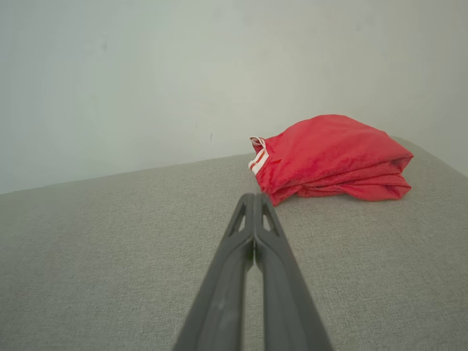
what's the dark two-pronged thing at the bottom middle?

the robot's gripper fingers

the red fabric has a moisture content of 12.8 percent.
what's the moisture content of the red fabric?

12.8 percent

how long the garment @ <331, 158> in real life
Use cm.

~21.0 centimetres.

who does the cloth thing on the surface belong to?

i can't tell who owns it from the photo.

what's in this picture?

a crumpled red piece of fabric with white stripes on one edge sits on a grey surface by a pale wall, with a gripper's dark fingers in front.

